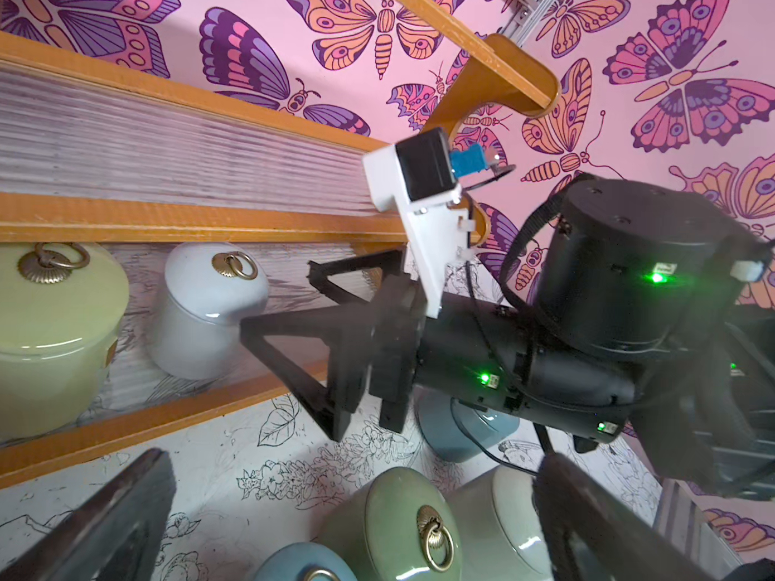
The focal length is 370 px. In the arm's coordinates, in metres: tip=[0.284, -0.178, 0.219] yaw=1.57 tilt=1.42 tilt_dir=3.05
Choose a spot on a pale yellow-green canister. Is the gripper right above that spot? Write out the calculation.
Pale yellow-green canister: at (30, 304)
Where the gripper would land: (259, 557)
Gap right in the image ≈ -0.121 m
Gap up in the image ≈ 0.085 m
Image right, in the arm's axes = (cos(yaw), sin(yaw)) = (cos(1.57), sin(1.57)) = (0.001, 1.000)
Image up, in the arm's axes = (-sin(yaw), cos(yaw)) = (-1.000, 0.001)
Move = gap right * image right + gap up * image up = -0.121 * (0.001, 1.000) + 0.085 * (-1.000, 0.001) = (-0.085, -0.121) m
New position = tip + move = (0.284, -0.178) + (-0.085, -0.121) = (0.199, -0.299) m
Distance to move = sqrt((-0.085)^2 + (-0.121)^2) = 0.148 m
Lined up (within 0.02 m)? 0.148 >= 0.02, so no
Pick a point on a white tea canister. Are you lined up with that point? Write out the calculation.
White tea canister: at (216, 286)
Where the gripper would land: (259, 557)
Gap right in the image ≈ -0.048 m
Gap up in the image ≈ 0.146 m
Image right, in the arm's axes = (cos(yaw), sin(yaw)) = (cos(1.57), sin(1.57)) = (0.001, 1.000)
Image up, in the arm's axes = (-sin(yaw), cos(yaw)) = (-1.000, 0.001)
Move = gap right * image right + gap up * image up = -0.048 * (0.001, 1.000) + 0.146 * (-1.000, 0.001) = (-0.146, -0.048) m
New position = tip + move = (0.284, -0.178) + (-0.146, -0.048) = (0.138, -0.226) m
Distance to move = sqrt((-0.146)^2 + (-0.048)^2) = 0.154 m
Lined up (within 0.02 m)? 0.154 >= 0.02, so no
